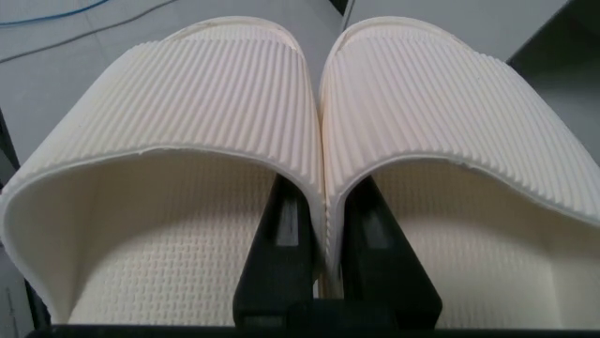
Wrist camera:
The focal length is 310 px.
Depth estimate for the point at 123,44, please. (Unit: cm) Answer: It's 73.2 cm away.
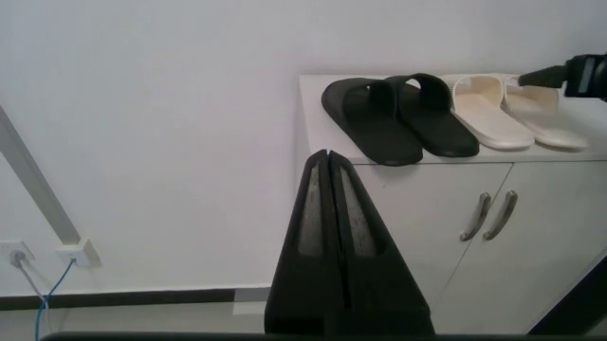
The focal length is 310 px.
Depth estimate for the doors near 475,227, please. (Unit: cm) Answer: It's 36.7 cm away.
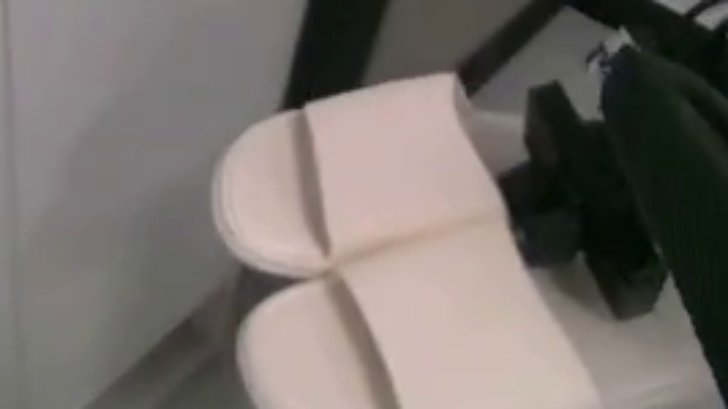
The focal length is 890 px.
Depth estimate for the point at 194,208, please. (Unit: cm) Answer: It's 43.7 cm away.
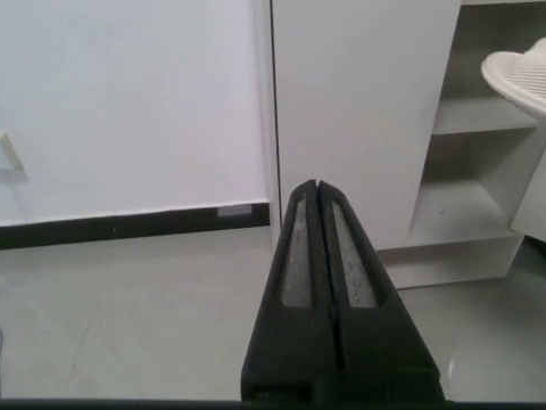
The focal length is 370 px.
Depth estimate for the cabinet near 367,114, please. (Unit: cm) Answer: It's 45.1 cm away.
